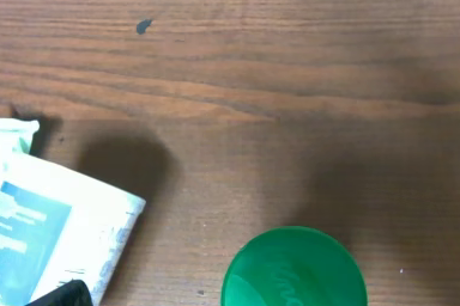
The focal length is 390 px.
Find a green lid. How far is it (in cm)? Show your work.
Location: (295, 300)
Edges: (222, 303), (367, 303)
Size in pixels = 367 − 222 = 145 px
True size ≈ 6.4 cm
Depth = focal length × true size ÷ size in pixels = 390 × 6.4 ÷ 145 = 17.2 cm
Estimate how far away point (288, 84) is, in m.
0.294
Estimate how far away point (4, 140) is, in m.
0.262
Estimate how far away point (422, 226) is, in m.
0.258
